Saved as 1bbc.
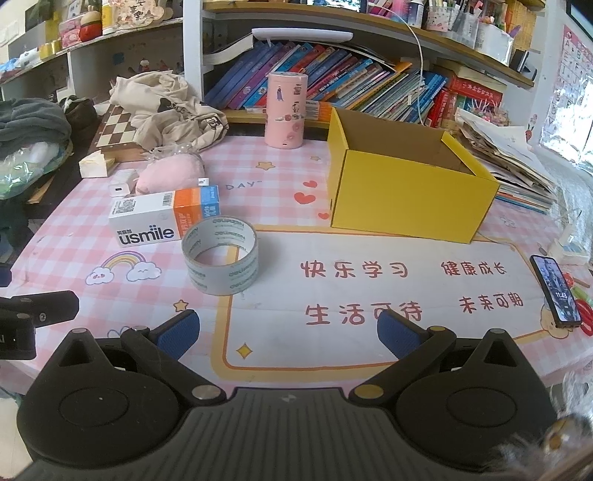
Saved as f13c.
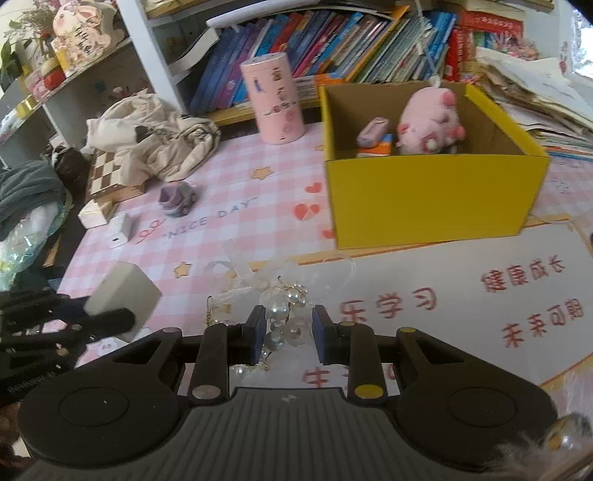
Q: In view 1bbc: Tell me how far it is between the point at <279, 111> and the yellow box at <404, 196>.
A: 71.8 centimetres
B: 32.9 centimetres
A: B
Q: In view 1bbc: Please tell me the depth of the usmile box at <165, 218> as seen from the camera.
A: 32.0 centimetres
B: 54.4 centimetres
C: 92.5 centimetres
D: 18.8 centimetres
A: A
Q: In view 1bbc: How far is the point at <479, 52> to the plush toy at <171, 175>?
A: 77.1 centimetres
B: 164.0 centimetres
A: A
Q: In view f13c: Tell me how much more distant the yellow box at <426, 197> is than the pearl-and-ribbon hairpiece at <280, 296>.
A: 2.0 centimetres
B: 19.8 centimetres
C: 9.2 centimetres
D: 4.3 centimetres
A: C
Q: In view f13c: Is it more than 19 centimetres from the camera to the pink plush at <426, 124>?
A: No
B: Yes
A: B
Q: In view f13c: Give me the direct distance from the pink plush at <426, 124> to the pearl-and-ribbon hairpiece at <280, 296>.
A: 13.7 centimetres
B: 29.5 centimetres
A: B
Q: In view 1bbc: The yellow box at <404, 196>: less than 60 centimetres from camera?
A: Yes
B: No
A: A
